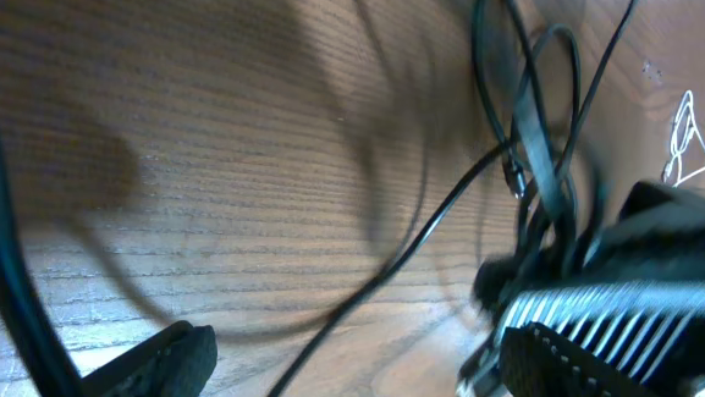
How much farther than the spot at column 143, row 393 is the spot at column 378, row 120 from the camera?
=> 10.8 cm more distance.
How much farther than the spot at column 21, row 274 is the spot at column 695, row 204 from the camera?
=> 3.0 cm more distance.
How much farther than the spot at column 342, row 139 is the spot at column 551, row 61 from the camera?
=> 11.0 cm more distance.
